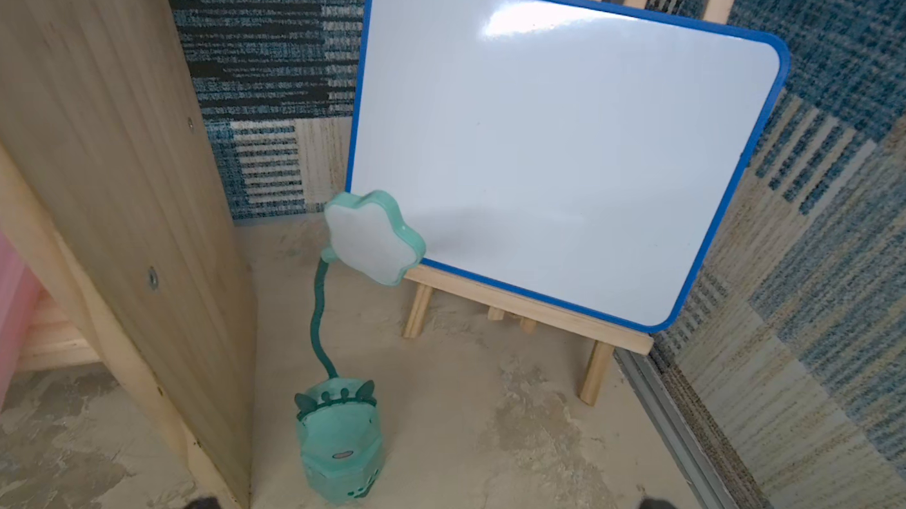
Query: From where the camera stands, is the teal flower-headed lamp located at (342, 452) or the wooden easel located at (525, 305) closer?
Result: The teal flower-headed lamp, by the look of it.
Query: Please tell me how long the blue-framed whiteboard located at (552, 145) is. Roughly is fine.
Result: About 299mm, I think.
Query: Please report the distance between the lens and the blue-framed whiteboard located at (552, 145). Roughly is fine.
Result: I'd say 336mm.
